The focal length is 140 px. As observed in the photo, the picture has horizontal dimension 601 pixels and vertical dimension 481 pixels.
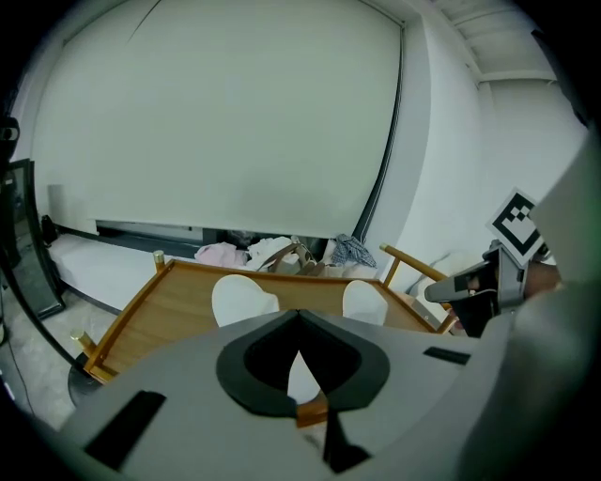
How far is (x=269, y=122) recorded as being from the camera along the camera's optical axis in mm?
505

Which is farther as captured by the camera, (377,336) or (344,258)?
(344,258)

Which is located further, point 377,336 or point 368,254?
point 368,254

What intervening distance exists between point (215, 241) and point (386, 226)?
92.8 cm

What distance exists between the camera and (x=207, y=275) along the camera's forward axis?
11.53 inches

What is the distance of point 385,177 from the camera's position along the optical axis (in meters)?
0.722

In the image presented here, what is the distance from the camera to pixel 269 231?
738 millimetres

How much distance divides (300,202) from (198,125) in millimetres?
602

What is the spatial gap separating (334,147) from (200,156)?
0.633 metres

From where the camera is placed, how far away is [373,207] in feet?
2.616

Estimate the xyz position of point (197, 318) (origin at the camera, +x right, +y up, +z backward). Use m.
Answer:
(-0.166, -0.127, -0.193)

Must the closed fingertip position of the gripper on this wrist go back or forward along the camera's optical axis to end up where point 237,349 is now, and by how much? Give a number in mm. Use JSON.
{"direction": "back", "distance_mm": 55}

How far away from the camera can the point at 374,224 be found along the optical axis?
797 millimetres

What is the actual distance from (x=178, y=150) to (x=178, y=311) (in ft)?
2.160

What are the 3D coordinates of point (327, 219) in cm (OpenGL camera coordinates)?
(17.9, 13.4, -80.4)

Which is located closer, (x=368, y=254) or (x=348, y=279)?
(x=348, y=279)

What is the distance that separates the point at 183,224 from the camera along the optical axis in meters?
0.584

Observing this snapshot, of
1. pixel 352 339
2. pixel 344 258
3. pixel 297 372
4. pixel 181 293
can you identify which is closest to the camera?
pixel 352 339

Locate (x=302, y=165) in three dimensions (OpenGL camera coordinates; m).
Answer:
(0.031, 0.369, -0.630)

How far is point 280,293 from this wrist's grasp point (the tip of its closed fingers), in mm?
216

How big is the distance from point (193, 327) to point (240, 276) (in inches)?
5.77

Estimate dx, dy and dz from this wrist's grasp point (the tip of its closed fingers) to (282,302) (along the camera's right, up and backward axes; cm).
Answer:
(-3.8, -7.5, -17.9)

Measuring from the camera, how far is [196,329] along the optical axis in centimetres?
17.4

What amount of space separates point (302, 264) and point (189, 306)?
50.6cm

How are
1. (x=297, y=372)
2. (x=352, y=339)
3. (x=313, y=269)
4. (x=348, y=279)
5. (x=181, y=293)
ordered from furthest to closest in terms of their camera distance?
(x=313, y=269), (x=348, y=279), (x=181, y=293), (x=297, y=372), (x=352, y=339)

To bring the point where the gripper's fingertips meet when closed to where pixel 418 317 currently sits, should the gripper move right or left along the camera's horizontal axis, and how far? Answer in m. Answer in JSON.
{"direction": "right", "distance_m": 0.323}

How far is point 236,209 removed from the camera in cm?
63.8
